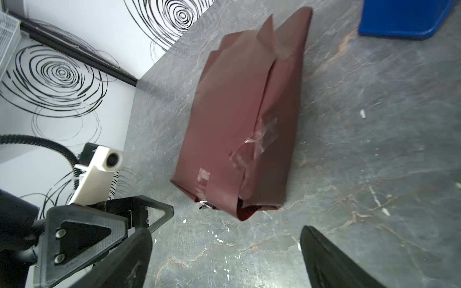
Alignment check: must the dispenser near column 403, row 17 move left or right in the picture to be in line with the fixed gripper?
Left
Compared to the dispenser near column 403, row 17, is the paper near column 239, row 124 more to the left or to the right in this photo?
Left
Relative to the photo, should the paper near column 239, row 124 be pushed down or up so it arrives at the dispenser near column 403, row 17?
Up
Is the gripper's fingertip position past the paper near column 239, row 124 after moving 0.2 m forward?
Yes
